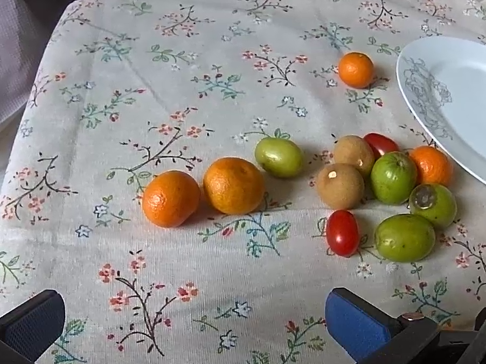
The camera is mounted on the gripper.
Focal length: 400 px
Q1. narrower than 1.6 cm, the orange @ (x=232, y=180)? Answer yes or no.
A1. no

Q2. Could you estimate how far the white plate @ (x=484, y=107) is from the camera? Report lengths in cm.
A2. Looks like 28 cm.

